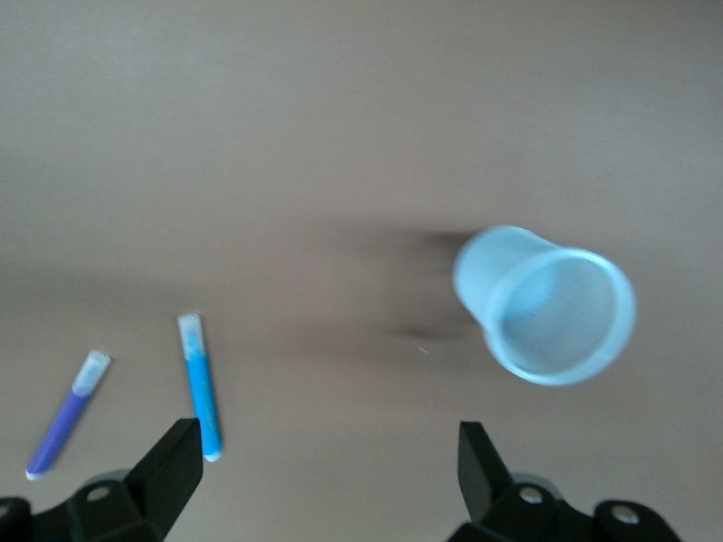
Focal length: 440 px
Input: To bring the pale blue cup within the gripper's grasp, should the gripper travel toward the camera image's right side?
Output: yes
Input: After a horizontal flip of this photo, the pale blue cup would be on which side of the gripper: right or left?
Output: left
